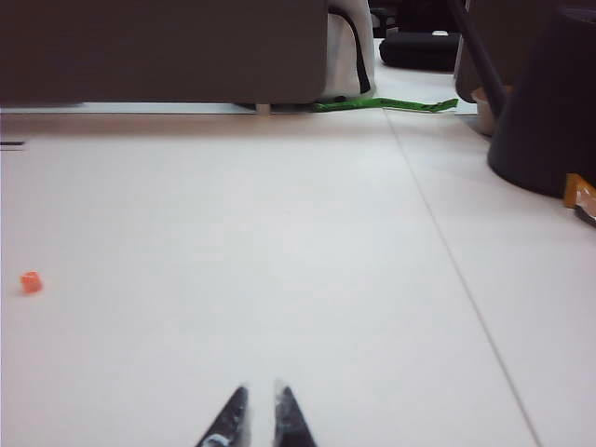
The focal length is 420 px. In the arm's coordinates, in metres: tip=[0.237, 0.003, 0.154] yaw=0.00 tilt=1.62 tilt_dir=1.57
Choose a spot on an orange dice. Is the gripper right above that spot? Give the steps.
Orange dice: pixel (32, 284)
Going straight down, the gripper lands: below the picture
Gap right in the picture ≈ -0.206 m
Gap up in the picture ≈ 0.194 m
Picture right, in the arm's axes = (cos(yaw), sin(yaw)) = (cos(0.00), sin(0.00)) = (1.000, 0.000)
Picture up, in the arm's axes = (-sin(yaw), cos(yaw)) = (0.000, 1.000)
Move = gap right × picture right + gap up × picture up = -0.206 × (1.000, 0.000) + 0.194 × (0.000, 1.000) = (-0.206, 0.194) m
New position = tip + move = (0.237, 0.003) + (-0.206, 0.194) = (0.031, 0.197) m
Distance to move = √((-0.206)² + 0.194²) = 0.283 m
Lined up (within 0.02 m)? 0.283 ≥ 0.02, so no
